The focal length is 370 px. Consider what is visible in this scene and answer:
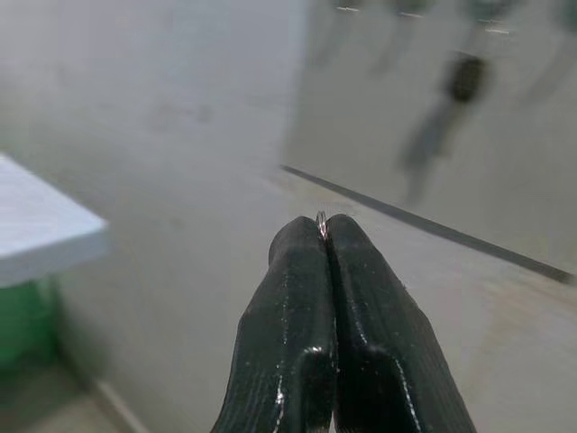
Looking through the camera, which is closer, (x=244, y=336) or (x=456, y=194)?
(x=244, y=336)

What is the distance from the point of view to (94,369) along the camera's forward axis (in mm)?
917

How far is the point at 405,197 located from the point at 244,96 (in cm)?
21.1

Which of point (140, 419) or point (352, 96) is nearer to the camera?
point (352, 96)

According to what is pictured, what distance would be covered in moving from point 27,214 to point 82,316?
0.499 meters

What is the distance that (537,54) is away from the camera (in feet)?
0.751

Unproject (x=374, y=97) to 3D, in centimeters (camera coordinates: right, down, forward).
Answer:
(7.1, -9.4, 30.1)

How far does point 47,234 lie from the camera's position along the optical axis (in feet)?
1.464

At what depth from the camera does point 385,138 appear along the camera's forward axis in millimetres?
302

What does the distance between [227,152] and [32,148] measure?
730mm

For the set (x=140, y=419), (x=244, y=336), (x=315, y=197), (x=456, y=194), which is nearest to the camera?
(x=244, y=336)

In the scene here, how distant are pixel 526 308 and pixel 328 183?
18.8cm

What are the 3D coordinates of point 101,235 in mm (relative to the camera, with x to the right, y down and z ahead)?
(-248, 31, 482)

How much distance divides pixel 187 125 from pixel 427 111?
0.320m

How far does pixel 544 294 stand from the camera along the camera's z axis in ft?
0.839

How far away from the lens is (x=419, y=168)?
0.948 ft

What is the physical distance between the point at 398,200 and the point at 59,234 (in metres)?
0.402

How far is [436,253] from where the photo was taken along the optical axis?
11.67 inches

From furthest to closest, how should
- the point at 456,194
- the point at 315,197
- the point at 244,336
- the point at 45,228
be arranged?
the point at 45,228 > the point at 315,197 > the point at 456,194 > the point at 244,336

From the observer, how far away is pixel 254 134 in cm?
40.5

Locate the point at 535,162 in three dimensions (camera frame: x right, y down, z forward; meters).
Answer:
(0.163, -0.033, 0.241)

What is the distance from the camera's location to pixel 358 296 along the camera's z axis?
0.063 m

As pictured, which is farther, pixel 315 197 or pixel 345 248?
pixel 315 197
